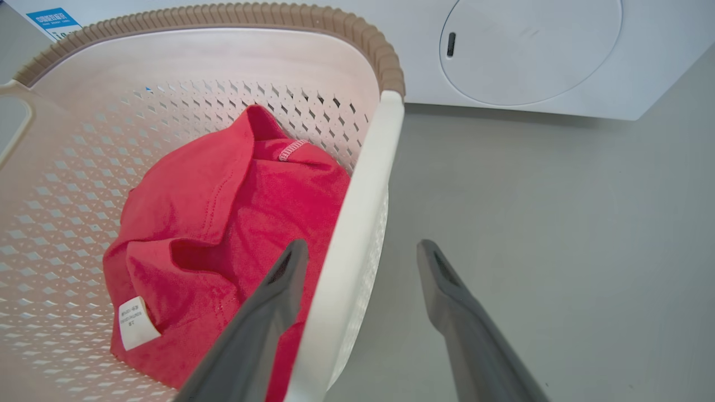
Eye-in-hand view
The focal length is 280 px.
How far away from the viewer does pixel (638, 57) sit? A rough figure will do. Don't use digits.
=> one hundred forty-eight millimetres
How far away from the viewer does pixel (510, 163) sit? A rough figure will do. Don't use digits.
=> two hundred fifty-eight millimetres
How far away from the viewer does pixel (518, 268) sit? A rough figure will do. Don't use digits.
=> two hundred thirty-one millimetres
